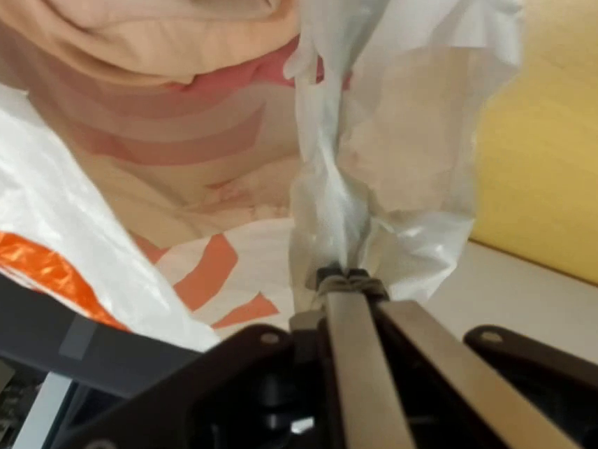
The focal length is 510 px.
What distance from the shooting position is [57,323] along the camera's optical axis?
0.76 m

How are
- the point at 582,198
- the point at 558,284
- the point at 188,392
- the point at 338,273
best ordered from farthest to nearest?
the point at 558,284, the point at 582,198, the point at 338,273, the point at 188,392

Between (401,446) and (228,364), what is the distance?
0.04 meters

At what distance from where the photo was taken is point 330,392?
9.8cm

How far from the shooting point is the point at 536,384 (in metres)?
0.12

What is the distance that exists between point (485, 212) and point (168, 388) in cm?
42.6

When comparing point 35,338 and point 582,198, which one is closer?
point 582,198

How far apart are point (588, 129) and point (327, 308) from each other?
325 mm

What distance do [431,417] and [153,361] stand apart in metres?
0.76

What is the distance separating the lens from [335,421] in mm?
90

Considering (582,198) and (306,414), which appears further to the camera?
(582,198)

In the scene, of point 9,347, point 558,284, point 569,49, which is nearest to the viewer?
point 569,49

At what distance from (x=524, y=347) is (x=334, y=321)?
0.142 ft

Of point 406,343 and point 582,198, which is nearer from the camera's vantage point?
point 406,343

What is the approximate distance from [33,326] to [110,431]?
763 millimetres

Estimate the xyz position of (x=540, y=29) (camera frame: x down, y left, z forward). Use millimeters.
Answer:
(-117, -144, 325)

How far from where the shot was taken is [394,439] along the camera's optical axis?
7.8 centimetres

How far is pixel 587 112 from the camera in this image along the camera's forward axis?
368mm

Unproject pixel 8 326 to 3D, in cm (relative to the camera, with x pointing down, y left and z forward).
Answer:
(15.1, 43.0, 72.1)

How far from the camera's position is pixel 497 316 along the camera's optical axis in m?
0.49

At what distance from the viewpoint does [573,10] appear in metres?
0.31

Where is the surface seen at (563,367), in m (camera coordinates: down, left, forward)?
(0.031, -0.057, 0.116)

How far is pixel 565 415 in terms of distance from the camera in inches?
4.44
